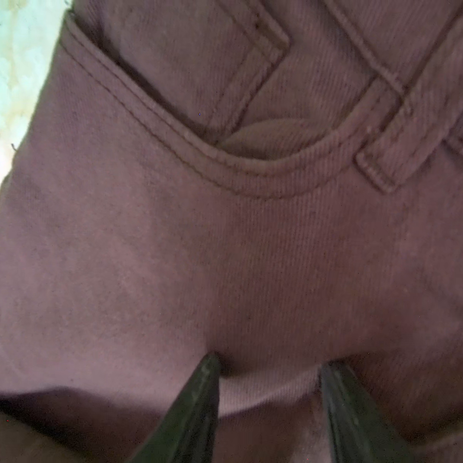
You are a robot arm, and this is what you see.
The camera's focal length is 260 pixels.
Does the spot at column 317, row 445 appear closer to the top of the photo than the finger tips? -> no
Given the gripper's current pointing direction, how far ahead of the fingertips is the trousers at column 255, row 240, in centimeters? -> 2.3 centimeters
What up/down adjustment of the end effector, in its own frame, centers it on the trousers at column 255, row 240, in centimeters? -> 4.1 centimeters up
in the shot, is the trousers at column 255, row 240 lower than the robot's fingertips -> no
